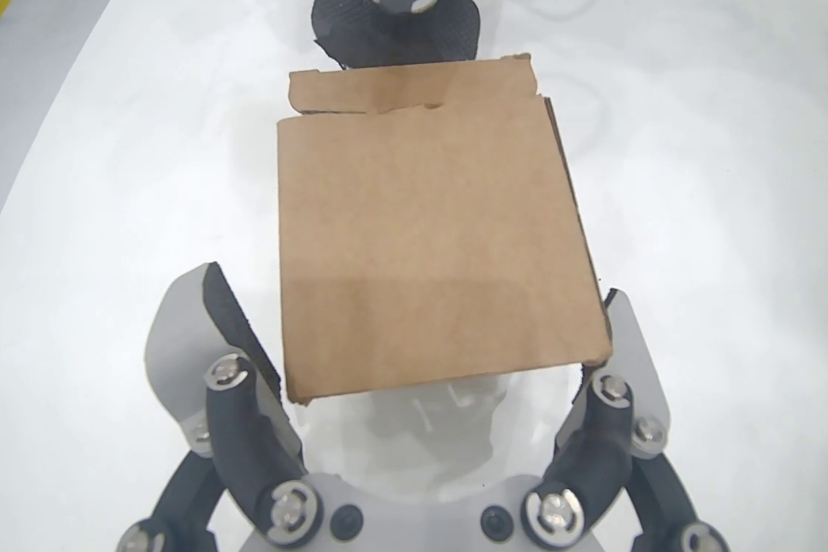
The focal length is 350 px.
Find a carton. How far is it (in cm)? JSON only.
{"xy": [434, 236], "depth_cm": 9.5}
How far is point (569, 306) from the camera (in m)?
0.09
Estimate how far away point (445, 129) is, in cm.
10.6
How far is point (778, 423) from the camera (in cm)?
15.4
